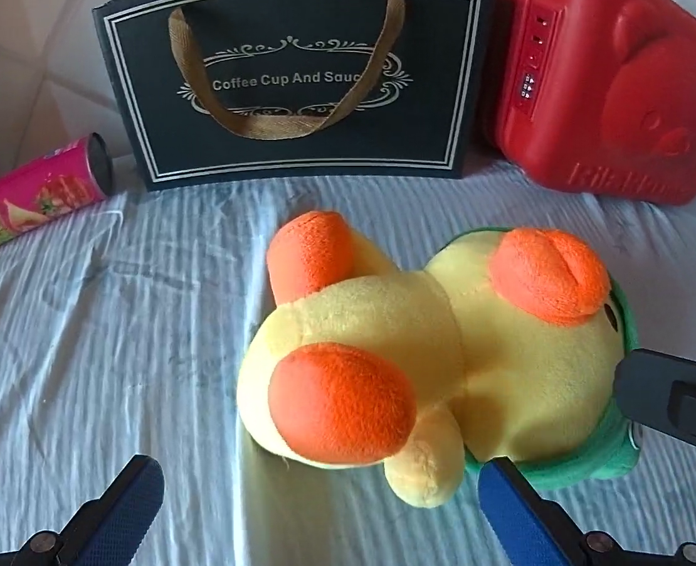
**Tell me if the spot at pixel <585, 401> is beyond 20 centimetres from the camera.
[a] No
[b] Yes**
a

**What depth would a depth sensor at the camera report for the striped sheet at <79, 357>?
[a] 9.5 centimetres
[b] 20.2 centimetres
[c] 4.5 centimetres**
b

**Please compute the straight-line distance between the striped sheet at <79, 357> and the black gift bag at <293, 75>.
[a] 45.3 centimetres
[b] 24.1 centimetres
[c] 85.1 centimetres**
b

